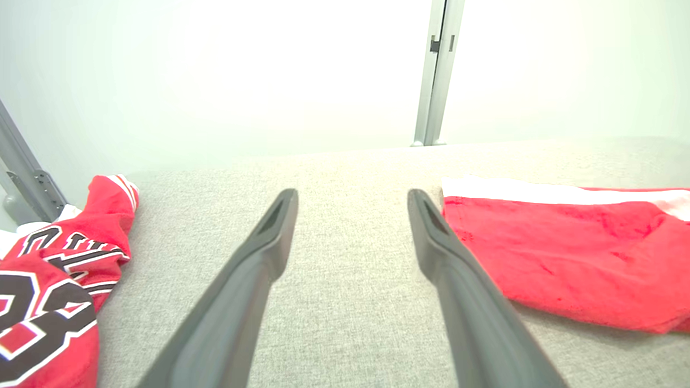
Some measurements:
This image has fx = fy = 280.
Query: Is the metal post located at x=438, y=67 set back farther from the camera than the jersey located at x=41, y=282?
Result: yes
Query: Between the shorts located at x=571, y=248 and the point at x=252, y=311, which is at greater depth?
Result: the shorts located at x=571, y=248
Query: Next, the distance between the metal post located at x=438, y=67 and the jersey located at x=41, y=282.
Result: 739 mm
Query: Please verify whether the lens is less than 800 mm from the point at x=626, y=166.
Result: yes
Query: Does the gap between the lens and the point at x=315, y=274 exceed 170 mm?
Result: yes
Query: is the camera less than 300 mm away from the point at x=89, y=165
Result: no
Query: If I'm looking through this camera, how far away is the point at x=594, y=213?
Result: 246 mm
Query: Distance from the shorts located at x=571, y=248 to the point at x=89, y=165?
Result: 947 mm
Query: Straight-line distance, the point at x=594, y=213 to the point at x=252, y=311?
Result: 306 mm
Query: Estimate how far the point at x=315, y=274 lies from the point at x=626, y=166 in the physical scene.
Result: 455 mm
